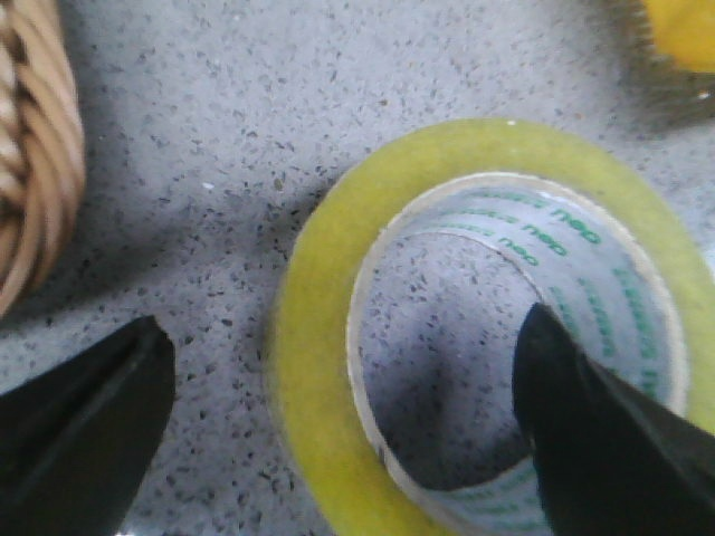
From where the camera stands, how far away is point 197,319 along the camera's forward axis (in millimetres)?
155

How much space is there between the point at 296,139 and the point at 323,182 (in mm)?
17

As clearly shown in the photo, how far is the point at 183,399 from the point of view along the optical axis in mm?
149

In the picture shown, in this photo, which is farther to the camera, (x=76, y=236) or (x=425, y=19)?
(x=425, y=19)

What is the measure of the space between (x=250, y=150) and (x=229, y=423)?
8.1 cm

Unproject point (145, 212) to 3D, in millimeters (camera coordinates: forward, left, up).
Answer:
(159, 62, 9)

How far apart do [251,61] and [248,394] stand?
0.10 meters

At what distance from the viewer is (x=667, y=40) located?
8.06 inches

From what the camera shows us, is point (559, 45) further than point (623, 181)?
Yes

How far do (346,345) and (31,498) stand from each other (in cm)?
6.3

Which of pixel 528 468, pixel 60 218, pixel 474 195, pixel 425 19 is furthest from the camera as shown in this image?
pixel 425 19

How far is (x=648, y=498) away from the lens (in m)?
0.07

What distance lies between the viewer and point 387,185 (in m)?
0.13

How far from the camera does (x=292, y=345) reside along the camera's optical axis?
4.42 inches

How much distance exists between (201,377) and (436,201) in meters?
0.08

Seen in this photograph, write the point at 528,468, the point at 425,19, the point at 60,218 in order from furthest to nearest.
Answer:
the point at 425,19
the point at 528,468
the point at 60,218

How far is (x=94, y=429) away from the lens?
76mm

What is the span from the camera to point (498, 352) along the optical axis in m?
0.17

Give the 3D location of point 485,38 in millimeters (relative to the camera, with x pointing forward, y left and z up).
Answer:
(203, -47, 75)

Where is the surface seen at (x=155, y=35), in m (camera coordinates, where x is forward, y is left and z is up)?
(0.175, 0.064, 0.066)

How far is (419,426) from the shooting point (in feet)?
0.53

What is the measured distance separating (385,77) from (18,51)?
11.8cm
